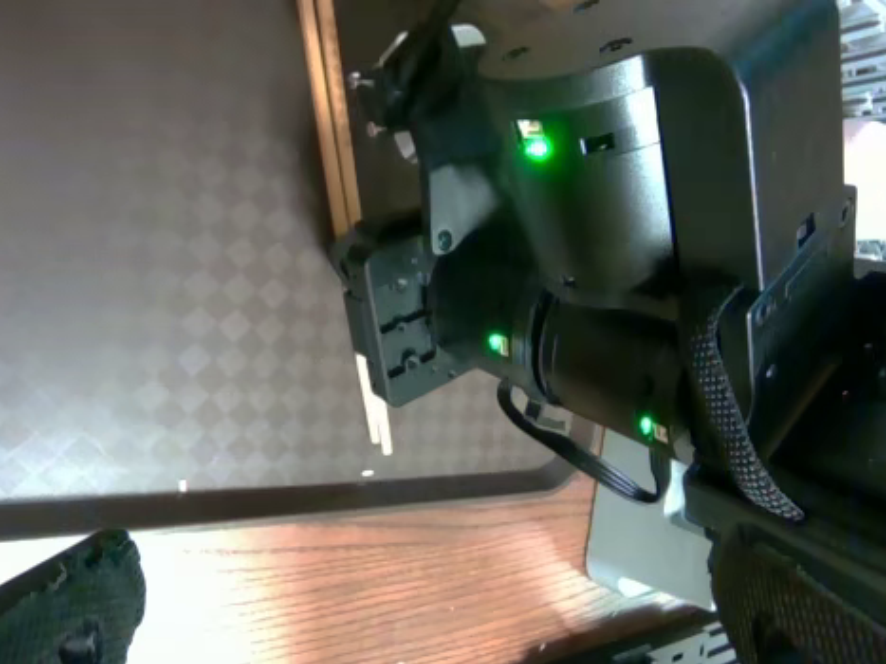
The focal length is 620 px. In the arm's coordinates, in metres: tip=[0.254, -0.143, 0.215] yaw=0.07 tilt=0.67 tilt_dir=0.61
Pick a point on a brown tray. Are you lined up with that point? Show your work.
Brown tray: at (82, 359)
Where the gripper would land if lowered vertically: (142, 359)
Offset right in the image ≈ -0.024 m
Offset up in the image ≈ 0.002 m
Image right, in the arm's axes = (cos(yaw), sin(yaw)) = (cos(0.07), sin(0.07)) = (0.998, 0.070)
Image up, in the arm's axes = (-sin(yaw), cos(yaw)) = (-0.070, 0.998)
Move = offset right × image right + offset up × image up = -0.024 × (0.998, 0.070) + 0.002 × (-0.070, 0.998) = (-0.024, 0.000) m
Target = tip + move = (0.254, -0.143) + (-0.024, 0.000) = (0.230, -0.143) m
Distance to move = √((-0.024)² + 0.000²) = 0.024 m
Lined up (within 0.02 m)? 0.024 ≥ 0.02, so no
